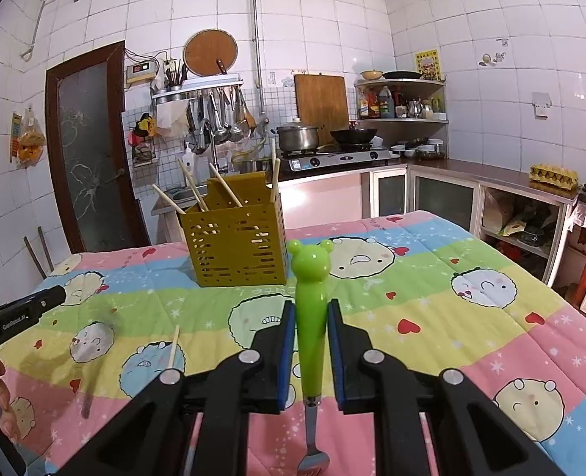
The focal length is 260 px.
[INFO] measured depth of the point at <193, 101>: 1.41 metres
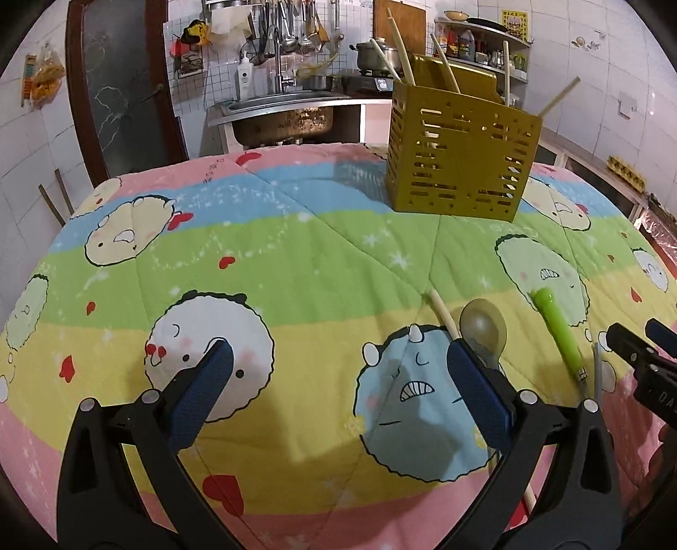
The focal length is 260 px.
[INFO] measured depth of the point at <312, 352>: 0.15 metres
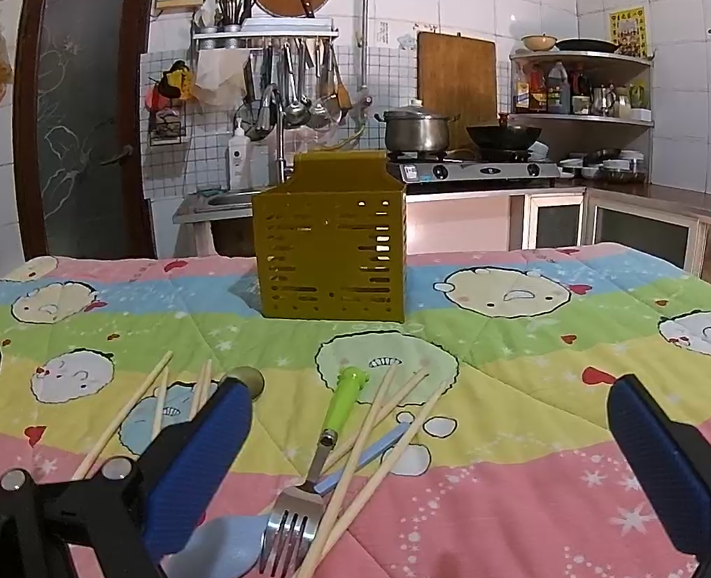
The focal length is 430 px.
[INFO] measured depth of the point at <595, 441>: 0.22 metres
